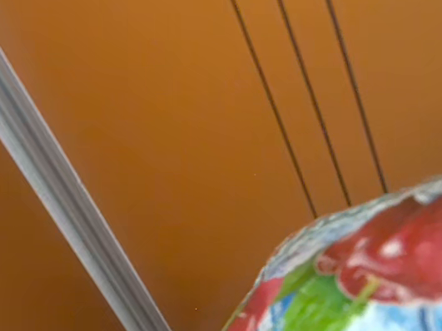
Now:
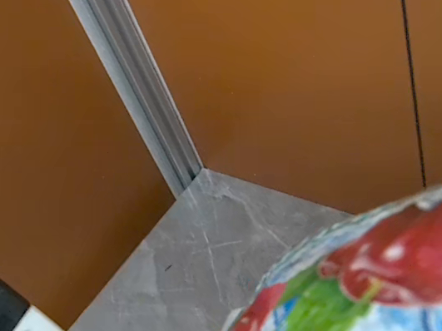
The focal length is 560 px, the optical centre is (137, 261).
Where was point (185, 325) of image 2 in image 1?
out of view
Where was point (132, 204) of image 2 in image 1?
out of view
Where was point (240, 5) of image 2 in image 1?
[197, 224]
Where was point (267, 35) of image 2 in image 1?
[221, 245]
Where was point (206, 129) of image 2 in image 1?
[179, 316]
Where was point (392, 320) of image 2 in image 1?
moved
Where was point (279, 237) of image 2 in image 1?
out of view
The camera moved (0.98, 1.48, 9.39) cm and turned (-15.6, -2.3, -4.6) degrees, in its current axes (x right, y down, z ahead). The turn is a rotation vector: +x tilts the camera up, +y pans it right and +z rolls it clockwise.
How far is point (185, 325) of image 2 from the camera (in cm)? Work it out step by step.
Same point in image 1: out of view, so can't triangulate
Estimated depth: about 65.1 cm
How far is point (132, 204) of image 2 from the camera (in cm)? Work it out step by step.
Same point in image 1: out of view, so can't triangulate
Estimated depth: about 77.4 cm
